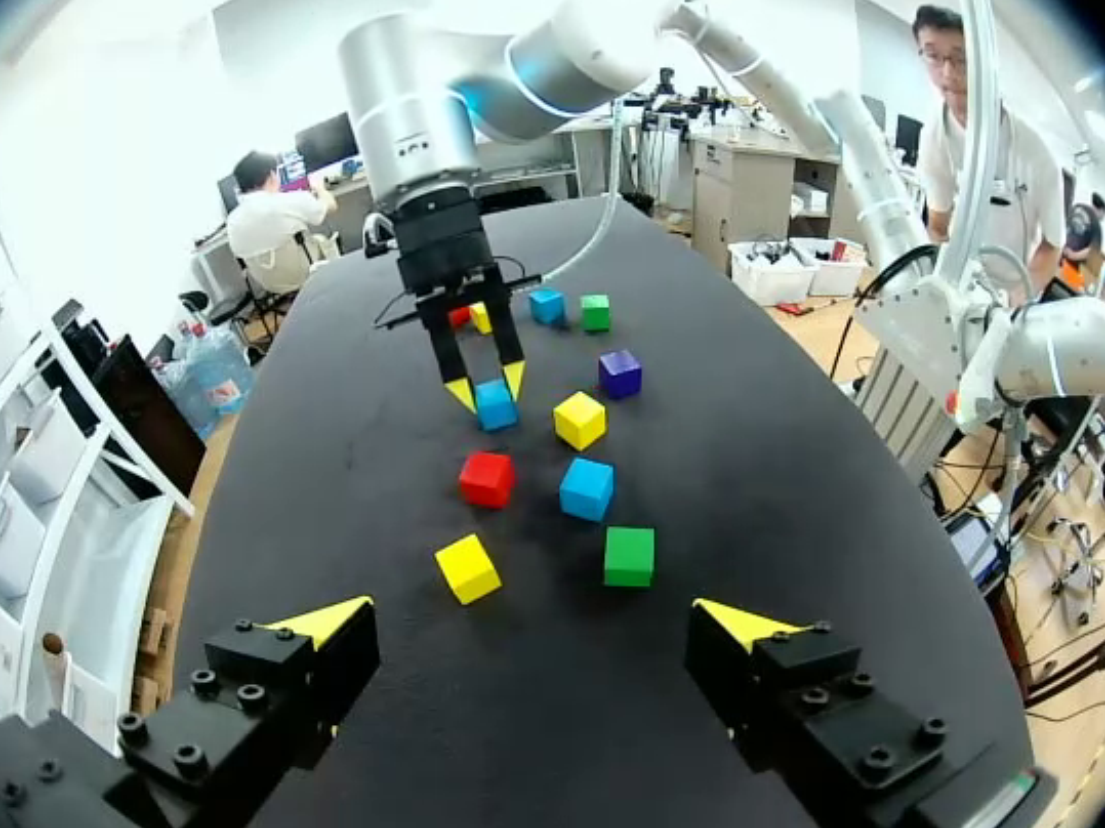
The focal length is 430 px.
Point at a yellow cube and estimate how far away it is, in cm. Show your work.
Position in the image: (472, 576)
Opposite edges: (455, 544), (481, 595)
Apparent span = √((481 − 455)² + (595 − 544)²) = 57 px
True span ≈ 3.8 cm
Depth = focal length × true span / apparent span = 430 × 3.8 / 57 = 28.7 cm
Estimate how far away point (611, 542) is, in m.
0.265
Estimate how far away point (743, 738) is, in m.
0.066
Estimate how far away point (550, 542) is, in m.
0.304
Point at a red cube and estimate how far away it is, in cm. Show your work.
Position in the image: (490, 474)
Opposite edges: (486, 453), (486, 505)
Apparent span = 505 − 453 = 52 px
True span ≈ 3.9 cm
Depth = focal length × true span / apparent span = 430 × 3.9 / 52 = 32.2 cm
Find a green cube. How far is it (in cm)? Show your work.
Position in the image: (630, 546)
Opposite edges: (629, 529), (629, 587)
Apparent span = 587 − 529 = 58 px
True span ≈ 3.7 cm
Depth = focal length × true span / apparent span = 430 × 3.7 / 58 = 27.4 cm
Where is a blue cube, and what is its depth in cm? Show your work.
Position in the image: (589, 480)
Opposite edges: (578, 515), (595, 462)
Apparent span = √((595 − 578)² + (515 − 462)²) = 56 px
True span ≈ 3.9 cm
Depth = focal length × true span / apparent span = 430 × 3.9 / 56 = 29.9 cm
